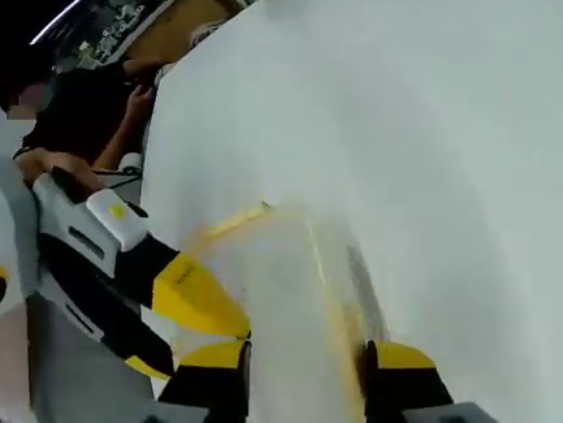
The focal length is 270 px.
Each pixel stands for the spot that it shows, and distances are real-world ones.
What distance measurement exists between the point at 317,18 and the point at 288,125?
18.0 centimetres

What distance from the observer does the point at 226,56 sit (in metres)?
0.376

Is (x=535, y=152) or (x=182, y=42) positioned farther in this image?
(x=182, y=42)

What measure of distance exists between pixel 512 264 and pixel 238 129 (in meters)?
0.285

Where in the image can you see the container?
[291, 293]

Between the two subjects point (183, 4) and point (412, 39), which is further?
point (183, 4)

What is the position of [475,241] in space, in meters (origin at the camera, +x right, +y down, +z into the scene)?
(0.122, 0.019, 0.141)

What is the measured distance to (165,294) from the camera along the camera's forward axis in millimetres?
106

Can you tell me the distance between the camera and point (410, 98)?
0.193 metres

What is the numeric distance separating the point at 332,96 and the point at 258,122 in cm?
8.4

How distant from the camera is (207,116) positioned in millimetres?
338

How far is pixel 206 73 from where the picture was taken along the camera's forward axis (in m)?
0.391

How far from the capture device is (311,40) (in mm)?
282

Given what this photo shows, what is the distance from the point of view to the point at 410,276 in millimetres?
158

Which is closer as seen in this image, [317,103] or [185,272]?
[185,272]

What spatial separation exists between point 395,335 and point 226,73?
1.236ft

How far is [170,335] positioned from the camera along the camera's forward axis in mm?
255

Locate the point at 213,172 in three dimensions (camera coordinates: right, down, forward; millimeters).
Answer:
(-75, -42, 292)
